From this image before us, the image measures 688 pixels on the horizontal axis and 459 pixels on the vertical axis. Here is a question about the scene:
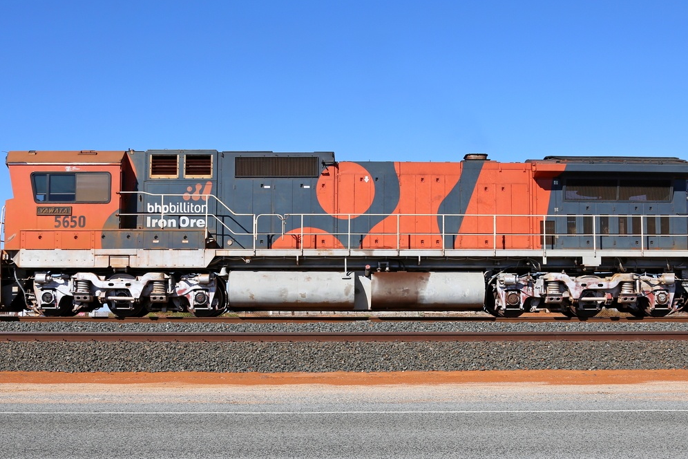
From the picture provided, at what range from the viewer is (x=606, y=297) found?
624 inches

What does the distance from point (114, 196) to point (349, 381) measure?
335 inches

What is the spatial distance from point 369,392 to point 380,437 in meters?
2.82

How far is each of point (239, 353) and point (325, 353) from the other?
142 cm

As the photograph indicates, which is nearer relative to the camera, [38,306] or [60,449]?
[60,449]

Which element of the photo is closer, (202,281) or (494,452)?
(494,452)

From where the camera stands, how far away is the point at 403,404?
7.59m

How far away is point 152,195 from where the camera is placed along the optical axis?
15993mm

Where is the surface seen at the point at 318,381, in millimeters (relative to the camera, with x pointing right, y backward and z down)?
(-377, -9851, 2198)

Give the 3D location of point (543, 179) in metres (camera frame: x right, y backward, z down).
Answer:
(4.89, -16.77, -1.23)

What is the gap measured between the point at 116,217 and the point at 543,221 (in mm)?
10169

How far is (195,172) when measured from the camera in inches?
641

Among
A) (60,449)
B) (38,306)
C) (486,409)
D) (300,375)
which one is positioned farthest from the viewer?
(38,306)

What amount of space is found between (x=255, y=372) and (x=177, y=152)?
24.8 ft

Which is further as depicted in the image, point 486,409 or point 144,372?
point 144,372

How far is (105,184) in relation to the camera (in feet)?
51.6

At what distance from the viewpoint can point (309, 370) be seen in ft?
34.9

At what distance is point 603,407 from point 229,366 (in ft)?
18.6

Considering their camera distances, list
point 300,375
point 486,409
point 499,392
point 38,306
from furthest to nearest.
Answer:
point 38,306 → point 300,375 → point 499,392 → point 486,409

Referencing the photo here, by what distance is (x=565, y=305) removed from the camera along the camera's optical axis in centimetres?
1617

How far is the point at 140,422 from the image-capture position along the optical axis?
642cm

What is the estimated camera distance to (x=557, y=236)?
1640cm

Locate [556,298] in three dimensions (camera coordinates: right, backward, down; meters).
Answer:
(4.92, -15.85, 1.61)
